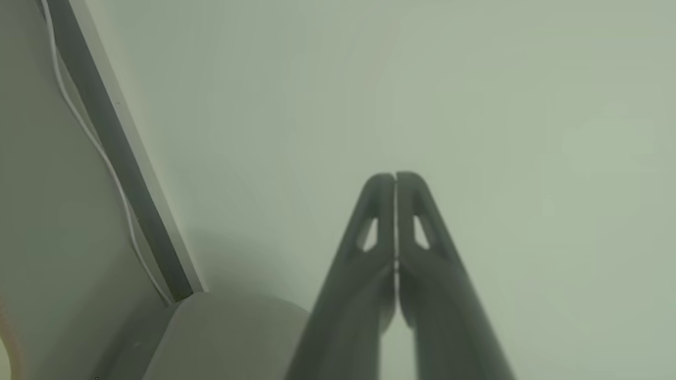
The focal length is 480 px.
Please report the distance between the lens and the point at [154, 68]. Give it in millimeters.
717
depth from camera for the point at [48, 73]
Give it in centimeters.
69.6
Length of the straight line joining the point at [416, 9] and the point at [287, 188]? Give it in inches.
14.2
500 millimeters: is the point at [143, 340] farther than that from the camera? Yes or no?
Yes.
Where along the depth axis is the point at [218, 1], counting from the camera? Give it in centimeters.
63.8
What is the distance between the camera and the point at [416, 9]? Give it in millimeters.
594
